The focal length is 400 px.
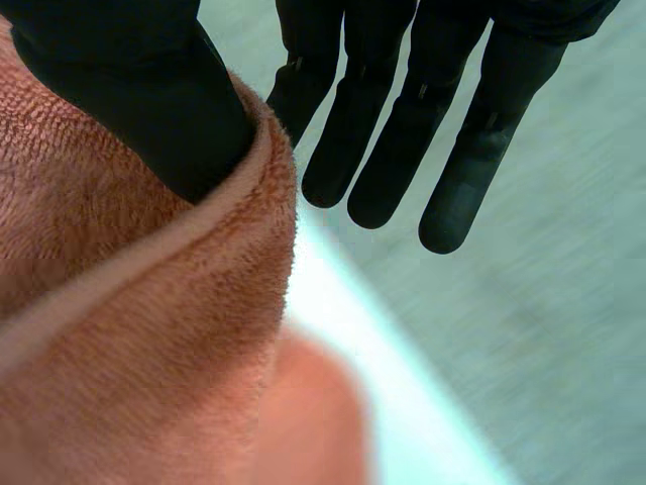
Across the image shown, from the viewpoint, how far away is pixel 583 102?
47.5 cm

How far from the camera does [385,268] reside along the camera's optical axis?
574mm

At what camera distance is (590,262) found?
0.491 meters

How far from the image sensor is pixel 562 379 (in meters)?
0.518

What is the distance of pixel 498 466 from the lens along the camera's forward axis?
1.842 feet

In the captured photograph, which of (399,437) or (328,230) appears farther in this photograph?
(328,230)

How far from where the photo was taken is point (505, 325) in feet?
1.745

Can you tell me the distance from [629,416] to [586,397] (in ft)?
0.160

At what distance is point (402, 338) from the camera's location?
0.574m

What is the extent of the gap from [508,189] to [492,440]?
0.352 metres

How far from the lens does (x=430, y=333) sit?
22.01 inches

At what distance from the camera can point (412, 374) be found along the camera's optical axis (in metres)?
0.564

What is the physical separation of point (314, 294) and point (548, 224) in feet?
1.015

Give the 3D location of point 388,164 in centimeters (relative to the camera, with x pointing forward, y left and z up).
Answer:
(13.0, -2.2, 2.4)

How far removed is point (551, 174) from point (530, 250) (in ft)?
0.323

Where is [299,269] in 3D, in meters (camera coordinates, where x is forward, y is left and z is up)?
(0.518, 0.026, -0.039)

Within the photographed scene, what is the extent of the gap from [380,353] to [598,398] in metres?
0.283

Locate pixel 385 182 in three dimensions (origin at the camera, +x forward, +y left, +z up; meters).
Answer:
(0.129, -0.021, 0.018)

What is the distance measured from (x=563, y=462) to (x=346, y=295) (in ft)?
1.203
